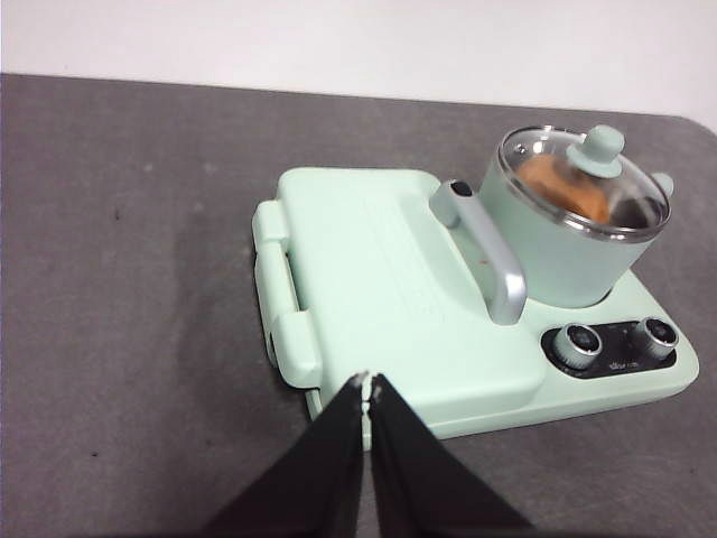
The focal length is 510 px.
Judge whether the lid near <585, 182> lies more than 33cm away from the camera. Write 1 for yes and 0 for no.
1
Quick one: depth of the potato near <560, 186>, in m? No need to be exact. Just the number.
0.44
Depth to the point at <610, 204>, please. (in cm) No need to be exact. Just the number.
45
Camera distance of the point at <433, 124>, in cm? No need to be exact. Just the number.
77
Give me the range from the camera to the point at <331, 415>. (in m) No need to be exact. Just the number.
0.10
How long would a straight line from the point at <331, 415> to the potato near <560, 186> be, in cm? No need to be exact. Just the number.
40
